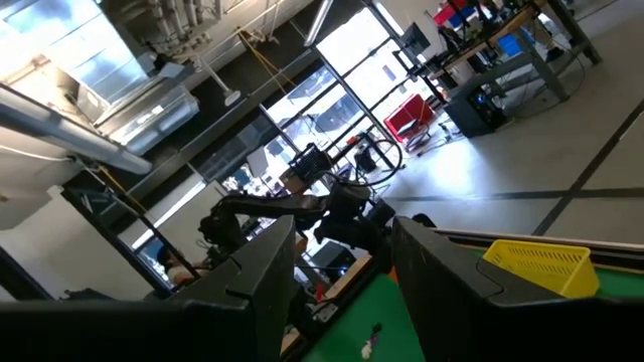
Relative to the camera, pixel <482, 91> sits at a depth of 3526 millimetres.
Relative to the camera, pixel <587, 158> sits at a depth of 2085 millimetres.
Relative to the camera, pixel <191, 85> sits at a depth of 4350 millimetres.
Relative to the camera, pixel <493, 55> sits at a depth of 3409 millimetres.
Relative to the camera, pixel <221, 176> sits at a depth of 4398 millimetres.
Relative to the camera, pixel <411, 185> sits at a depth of 4041 millimetres.
